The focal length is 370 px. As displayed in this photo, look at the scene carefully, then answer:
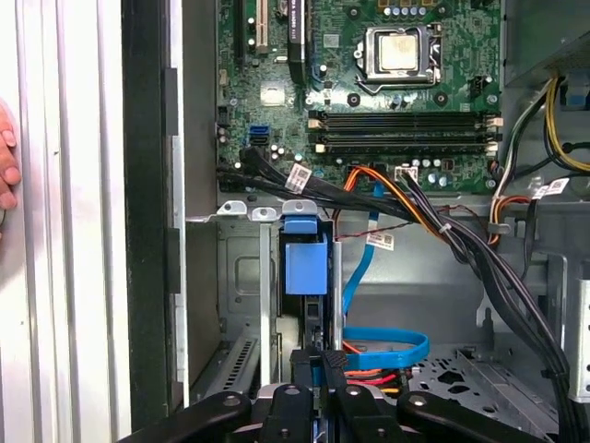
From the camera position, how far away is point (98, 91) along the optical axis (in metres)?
0.348

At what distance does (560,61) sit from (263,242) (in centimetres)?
26.3

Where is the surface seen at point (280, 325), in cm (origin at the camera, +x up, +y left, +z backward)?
(-5.2, 0.7, -19.3)

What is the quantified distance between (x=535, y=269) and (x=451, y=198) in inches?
3.67

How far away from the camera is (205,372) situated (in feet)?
0.894

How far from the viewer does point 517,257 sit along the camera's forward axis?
26.6cm

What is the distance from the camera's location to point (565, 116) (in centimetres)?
32.0

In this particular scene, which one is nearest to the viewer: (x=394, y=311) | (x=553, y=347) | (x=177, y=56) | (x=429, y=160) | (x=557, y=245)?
(x=177, y=56)

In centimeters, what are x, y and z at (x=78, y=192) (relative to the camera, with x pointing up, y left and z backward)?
(3.4, 20.9, -35.3)

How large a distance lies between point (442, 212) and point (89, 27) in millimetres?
375

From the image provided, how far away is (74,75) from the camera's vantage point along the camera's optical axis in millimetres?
349

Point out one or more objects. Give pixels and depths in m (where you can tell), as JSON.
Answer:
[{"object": "blue cable", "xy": [393, 357]}, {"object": "disk", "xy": [306, 262], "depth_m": 0.186}]

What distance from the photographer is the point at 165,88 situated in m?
0.172

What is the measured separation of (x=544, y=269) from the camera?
1.028 ft

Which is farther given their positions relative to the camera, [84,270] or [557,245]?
[84,270]

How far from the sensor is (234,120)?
12.74 inches

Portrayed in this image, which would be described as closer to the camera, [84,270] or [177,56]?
[177,56]

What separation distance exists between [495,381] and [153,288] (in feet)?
0.884
